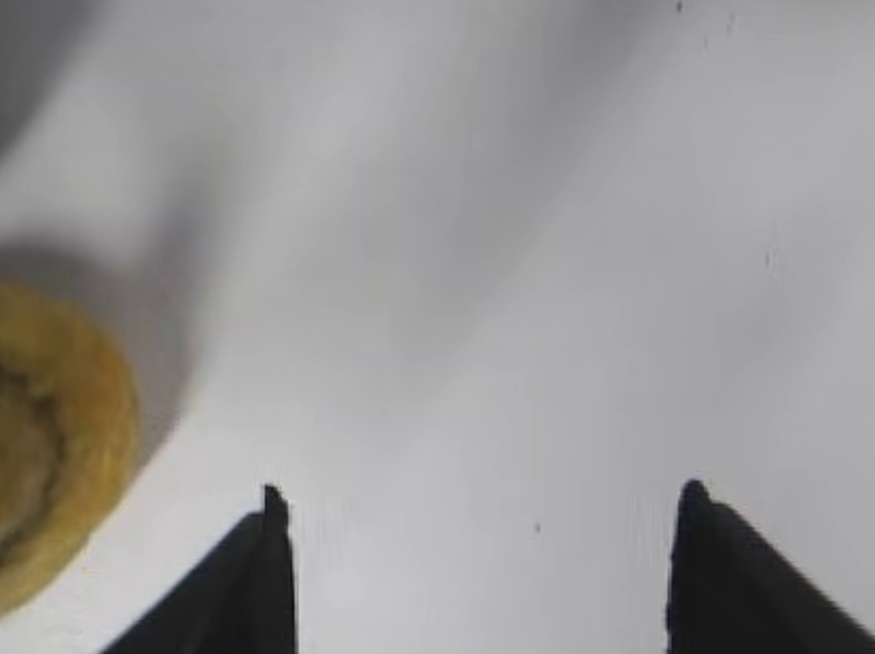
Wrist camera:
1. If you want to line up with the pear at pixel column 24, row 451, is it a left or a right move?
Going by the photo, left.
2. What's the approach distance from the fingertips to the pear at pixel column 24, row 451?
About 0.079 m along the axis.
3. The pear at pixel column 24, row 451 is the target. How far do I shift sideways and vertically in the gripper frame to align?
Shift 0.087 m to the left and 0.027 m down.
